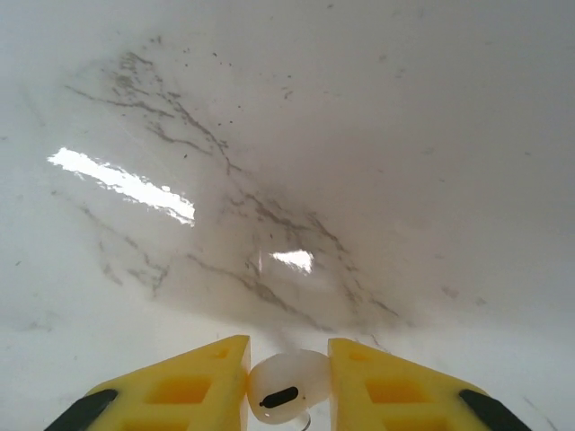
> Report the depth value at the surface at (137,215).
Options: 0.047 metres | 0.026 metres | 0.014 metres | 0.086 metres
0.086 metres
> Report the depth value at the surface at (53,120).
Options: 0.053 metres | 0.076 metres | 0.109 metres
0.076 metres
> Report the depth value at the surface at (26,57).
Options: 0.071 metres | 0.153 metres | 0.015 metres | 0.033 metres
0.071 metres
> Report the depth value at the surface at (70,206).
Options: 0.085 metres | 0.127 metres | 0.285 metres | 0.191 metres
0.085 metres
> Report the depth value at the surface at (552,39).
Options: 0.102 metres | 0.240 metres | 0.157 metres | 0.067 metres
0.067 metres
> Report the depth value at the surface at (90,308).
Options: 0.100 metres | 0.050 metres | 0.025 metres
0.100 metres
